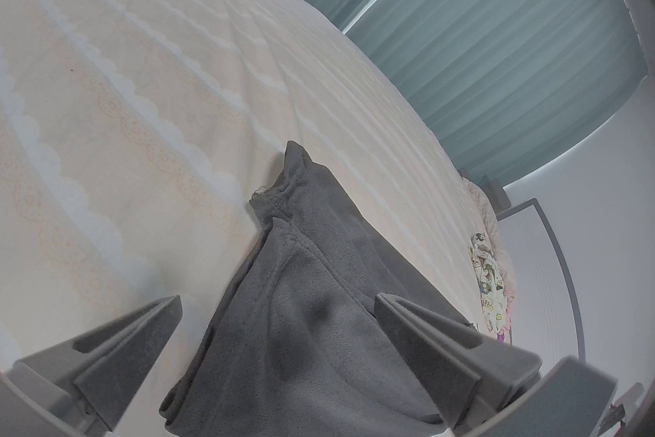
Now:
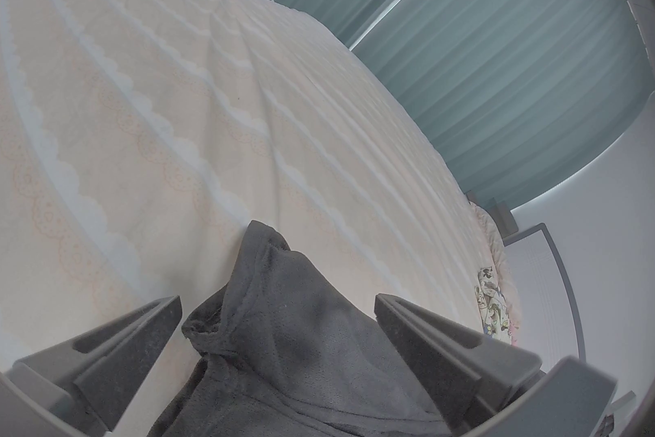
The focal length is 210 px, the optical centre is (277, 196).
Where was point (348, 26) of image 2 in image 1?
[341, 10]
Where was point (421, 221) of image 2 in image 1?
[414, 179]
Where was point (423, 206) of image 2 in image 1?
[415, 168]
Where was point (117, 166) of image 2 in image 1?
[183, 104]
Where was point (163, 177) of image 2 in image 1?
[218, 114]
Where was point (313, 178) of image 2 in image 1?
[323, 129]
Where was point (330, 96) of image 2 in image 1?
[330, 72]
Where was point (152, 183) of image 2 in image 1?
[211, 117]
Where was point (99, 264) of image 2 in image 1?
[179, 166]
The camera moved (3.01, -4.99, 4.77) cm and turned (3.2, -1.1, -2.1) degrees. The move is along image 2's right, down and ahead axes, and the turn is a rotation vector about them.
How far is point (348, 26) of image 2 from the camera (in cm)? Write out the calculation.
Match in image 1: (341, 10)
Lens distortion: too large to triangulate
Estimated depth ≈ 108.3 cm
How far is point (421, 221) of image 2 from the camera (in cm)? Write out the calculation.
Match in image 1: (414, 179)
Lens distortion: too large to triangulate
Estimated depth ≈ 34.7 cm
